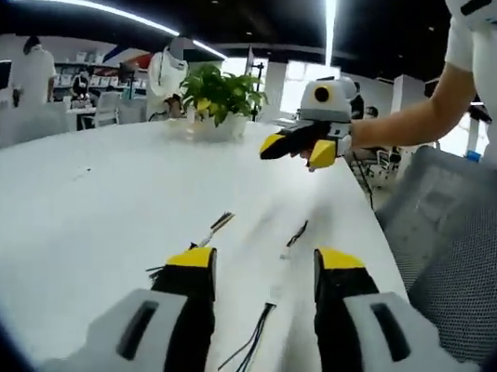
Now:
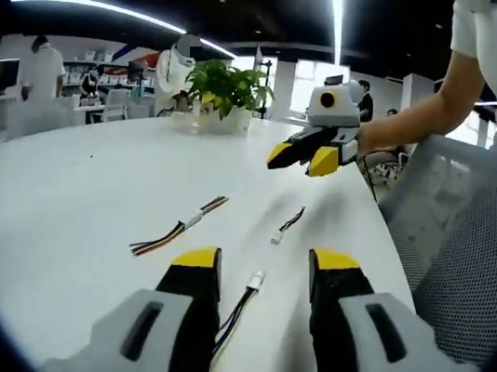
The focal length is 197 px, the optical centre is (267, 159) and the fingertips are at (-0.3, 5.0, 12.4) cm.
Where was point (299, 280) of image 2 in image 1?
[303, 283]
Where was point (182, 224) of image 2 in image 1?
[195, 245]
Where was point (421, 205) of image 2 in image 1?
[415, 214]
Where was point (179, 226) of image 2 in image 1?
[191, 247]
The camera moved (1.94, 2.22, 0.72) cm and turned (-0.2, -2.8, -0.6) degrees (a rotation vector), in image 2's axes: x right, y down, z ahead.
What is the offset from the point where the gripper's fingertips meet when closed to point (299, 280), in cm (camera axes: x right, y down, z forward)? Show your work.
Match in image 1: (303, 283)
Lens distortion: too large to triangulate
Estimated depth ≈ 15.0 cm
Right of the camera ≈ 2.8 cm
Down from the camera ≈ 10.8 cm
From the fingertips = (right, down, depth) − fingertips = (2.8, 10.8, 15.0) − (-0.3, 5.0, 12.4) = (3.1, 5.8, 2.6) cm
If I closed now, would that point be between the fingertips? no
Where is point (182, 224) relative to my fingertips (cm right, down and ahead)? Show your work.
Match in image 1: (195, 245)
Lens distortion: large, but it has little effect on this depth
With the camera's turn undone = (195, 245) rotated by (0.2, 2.8, 0.6) degrees = (205, 242)
Disparity in x = 205 − 182 = 23 px
Pixels from centre = 205 − 267 = -62 px
Depth = (focal length × move right − pixels from centre × move ahead) ÷ disparity = (197 × 1.94 − (-62) × 0.72) ÷ 23 = (382.18 − (-44.64)) ÷ 23 = 426.82 ÷ 23 = 18.6 cm
Right of the camera ≈ -8.9 cm
Down from the camera ≈ 6.9 cm
From the fingertips = (right, down, depth) − fingertips = (-8.9, 6.9, 18.6) − (-0.3, 5.0, 12.4) = (-8.6, 1.9, 6.2) cm
If I closed now, would that point be between the fingertips? no
